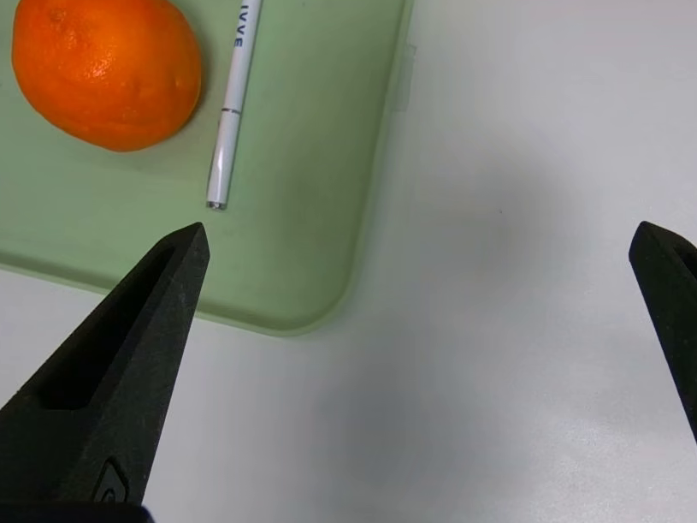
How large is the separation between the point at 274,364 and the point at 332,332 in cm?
3.2

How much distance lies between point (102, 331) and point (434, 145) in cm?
19.0

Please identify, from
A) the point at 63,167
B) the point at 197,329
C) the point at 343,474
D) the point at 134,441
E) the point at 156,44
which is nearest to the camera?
the point at 134,441

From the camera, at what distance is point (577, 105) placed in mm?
235

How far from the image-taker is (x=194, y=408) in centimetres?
27.3

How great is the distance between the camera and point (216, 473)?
0.268 m

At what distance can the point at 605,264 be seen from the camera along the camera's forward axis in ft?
0.749

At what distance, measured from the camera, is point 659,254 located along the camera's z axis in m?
0.100

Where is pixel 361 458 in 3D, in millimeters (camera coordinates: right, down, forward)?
(6, 89, 250)

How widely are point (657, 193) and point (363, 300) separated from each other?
0.133 metres

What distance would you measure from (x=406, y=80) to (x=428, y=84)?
0.010 m

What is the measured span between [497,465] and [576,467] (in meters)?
0.032

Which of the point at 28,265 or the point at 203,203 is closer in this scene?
the point at 203,203

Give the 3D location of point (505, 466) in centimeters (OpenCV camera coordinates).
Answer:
(6.7, 8.8, 23.4)

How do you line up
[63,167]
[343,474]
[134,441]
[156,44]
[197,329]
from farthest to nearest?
[63,167] → [197,329] → [343,474] → [156,44] → [134,441]

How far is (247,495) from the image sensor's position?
0.263m

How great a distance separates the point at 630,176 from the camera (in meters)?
0.228

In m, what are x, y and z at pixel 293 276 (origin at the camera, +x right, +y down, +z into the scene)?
(-0.025, 0.007, 0.262)

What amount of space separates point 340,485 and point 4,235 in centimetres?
22.2

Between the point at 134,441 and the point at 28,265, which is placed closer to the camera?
the point at 134,441

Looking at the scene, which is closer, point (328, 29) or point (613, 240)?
point (613, 240)

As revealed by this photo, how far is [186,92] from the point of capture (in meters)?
0.247

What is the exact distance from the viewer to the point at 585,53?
0.236 metres
